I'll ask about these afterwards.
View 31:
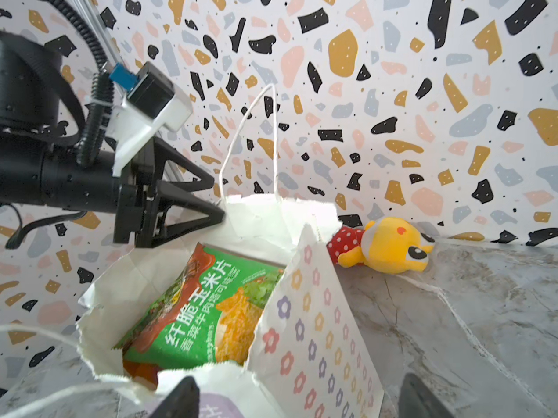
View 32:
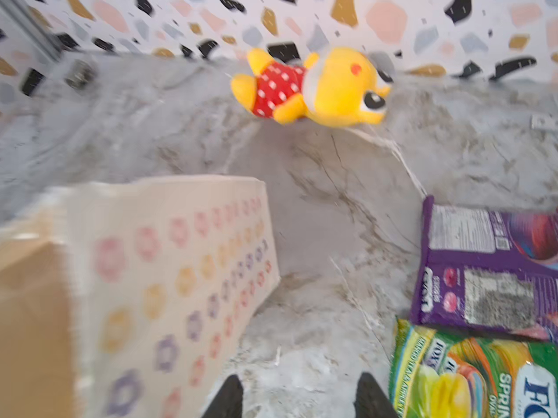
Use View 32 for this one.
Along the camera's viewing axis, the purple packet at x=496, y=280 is 0.289m out.
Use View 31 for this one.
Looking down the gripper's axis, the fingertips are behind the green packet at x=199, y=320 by 0.117m.
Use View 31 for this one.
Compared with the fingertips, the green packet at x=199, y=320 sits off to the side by 0.078m left.
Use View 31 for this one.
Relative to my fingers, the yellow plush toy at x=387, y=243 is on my right.
